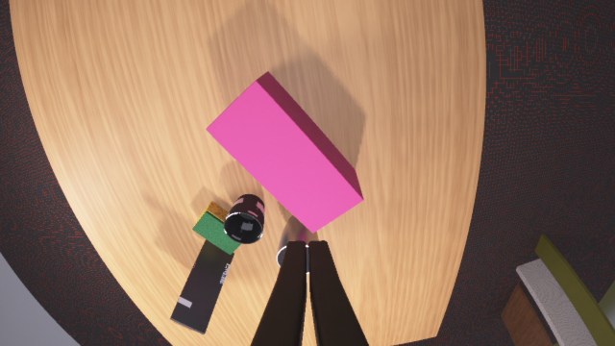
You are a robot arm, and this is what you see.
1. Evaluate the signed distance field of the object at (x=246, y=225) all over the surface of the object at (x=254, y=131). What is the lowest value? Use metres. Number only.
0.07
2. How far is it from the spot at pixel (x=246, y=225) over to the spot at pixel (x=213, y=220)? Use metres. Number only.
0.06
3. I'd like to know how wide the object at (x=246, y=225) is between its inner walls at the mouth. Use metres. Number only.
0.07
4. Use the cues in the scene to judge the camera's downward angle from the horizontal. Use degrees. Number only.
63
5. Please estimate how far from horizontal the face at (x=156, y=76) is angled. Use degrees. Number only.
0
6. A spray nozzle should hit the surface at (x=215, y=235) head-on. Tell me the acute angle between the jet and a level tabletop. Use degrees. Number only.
90
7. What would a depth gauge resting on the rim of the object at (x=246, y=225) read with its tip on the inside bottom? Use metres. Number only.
0.06
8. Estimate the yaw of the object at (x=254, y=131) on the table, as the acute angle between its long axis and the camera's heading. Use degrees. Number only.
43
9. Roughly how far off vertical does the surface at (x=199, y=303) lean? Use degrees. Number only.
14
